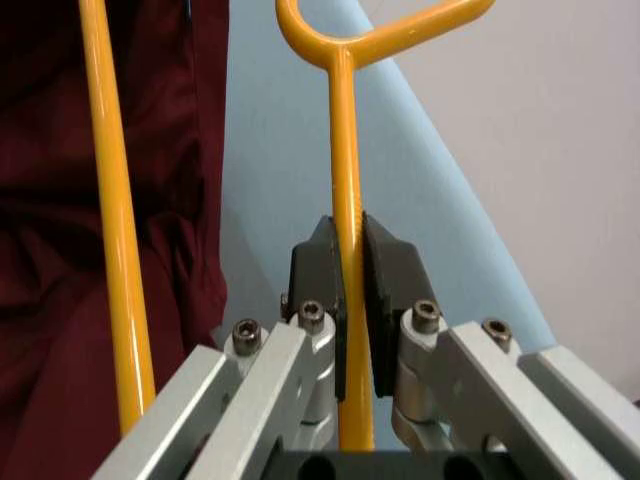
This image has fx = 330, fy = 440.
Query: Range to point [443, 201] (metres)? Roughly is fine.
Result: Around 0.55 metres.
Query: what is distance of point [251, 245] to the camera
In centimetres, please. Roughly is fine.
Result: Around 64 centimetres.
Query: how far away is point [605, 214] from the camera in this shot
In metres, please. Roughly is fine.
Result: Around 0.59 metres.
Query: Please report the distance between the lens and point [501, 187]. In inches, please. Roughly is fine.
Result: Around 25 inches.
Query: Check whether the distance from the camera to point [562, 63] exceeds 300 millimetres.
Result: Yes.
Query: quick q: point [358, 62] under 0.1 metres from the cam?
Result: No.
